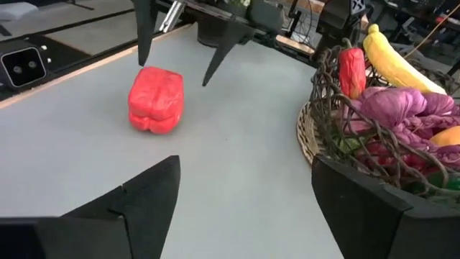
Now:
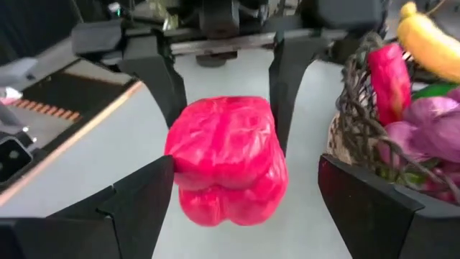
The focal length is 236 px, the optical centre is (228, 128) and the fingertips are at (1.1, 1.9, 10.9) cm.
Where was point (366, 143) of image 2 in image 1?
[327, 104]
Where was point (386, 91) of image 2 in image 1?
[348, 83]
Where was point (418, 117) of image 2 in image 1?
[366, 97]
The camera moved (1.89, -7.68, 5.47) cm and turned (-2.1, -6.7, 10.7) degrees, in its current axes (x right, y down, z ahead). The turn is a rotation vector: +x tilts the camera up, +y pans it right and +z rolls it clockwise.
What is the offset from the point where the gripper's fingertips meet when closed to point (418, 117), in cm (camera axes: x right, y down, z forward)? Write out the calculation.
Same point in image 1: (366, 97)
Lens distortion: small
Corrected for the turn = (366, 97) rotated by (2.1, 6.7, -10.7) degrees = (397, 55)
Parallax in y = 55 - 117 = -62 px
Pixels from centre = 55 - 128 = -73 px
Depth = (focal length * move down - pixels from centre * move ahead) / parallax = (236 * (-7.68) - (-73) * 5.47) / (-62) = (-1812.48 - (-399.31)) / (-62) = -1413.17 / (-62) = 22.8 cm
Right of the camera ≈ 18.7 cm
Down from the camera ≈ -1.0 cm
From the fingertips = (right, down, depth) - fingertips = (18.7, -1.0, 22.8) - (1.1, 1.9, 10.9) = (17.6, -2.9, 11.9) cm
Between the fingers? no
